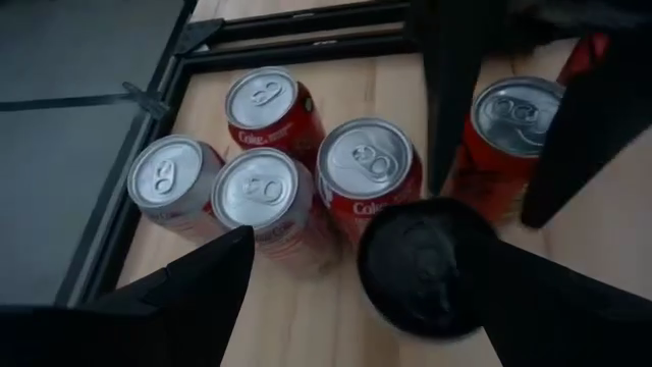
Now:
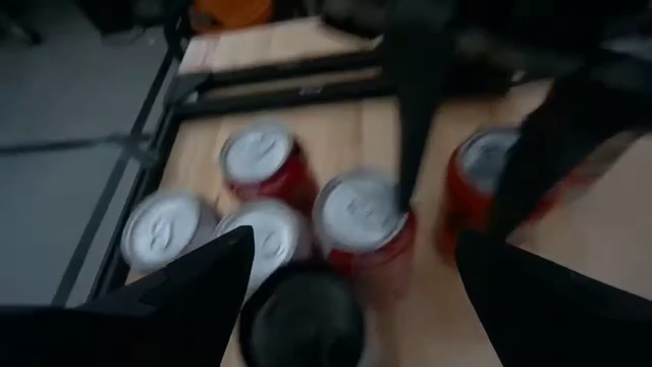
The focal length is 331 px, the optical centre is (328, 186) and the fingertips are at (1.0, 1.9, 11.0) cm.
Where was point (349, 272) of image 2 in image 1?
[347, 221]
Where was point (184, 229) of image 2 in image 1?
[188, 173]
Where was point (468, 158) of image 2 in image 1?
[483, 109]
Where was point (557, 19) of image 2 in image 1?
out of view
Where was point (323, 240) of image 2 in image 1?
[324, 188]
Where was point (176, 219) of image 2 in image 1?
[180, 163]
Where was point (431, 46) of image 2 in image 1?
out of view
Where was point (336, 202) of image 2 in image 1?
[339, 152]
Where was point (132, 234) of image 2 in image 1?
[138, 176]
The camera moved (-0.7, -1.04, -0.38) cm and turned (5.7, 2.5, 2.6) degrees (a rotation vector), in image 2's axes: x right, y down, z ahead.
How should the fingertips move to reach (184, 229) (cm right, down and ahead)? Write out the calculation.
Match in image 1: (188, 173)
Lens distortion: small
Corrected for the turn = (188, 173) rotated by (-5.7, -2.5, -2.6) degrees = (171, 213)
Shift in y = 213 - 229 = -16 px
Pixels from centre = 213 - 186 = 27 px
Depth = (focal length * move down - pixels from centre * move ahead) / shift = (331 * (-1.04) - 27 * (-0.38)) / (-16) = (-344.24 - (-10.26)) / (-16) = -333.98 / (-16) = 20.9 cm
Right of the camera = (x - centre x) * depth / focal length = (184 - 328) * 20.9 / 331 = -9.1 cm
Down from the camera = (y - centre y) * depth / focal length = (229 - 186) * 20.9 / 331 = 2.7 cm
Offset = (right, down, depth) - fingertips = (-9.1, 2.7, 20.9) - (1.0, 1.9, 11.0) = (-10.1, 0.8, 9.9) cm
Between the fingers? no
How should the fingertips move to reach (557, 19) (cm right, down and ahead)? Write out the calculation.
Match in image 1: out of view, so can't triangulate
Depth: about 13.0 cm
Right of the camera: about 9.2 cm
Down from the camera: about -6.6 cm
Offset = (right, down, depth) - fingertips = (9.2, -6.6, 13.0) - (1.0, 1.9, 11.0) = (8.2, -8.5, 2.0) cm
Between the fingers? no
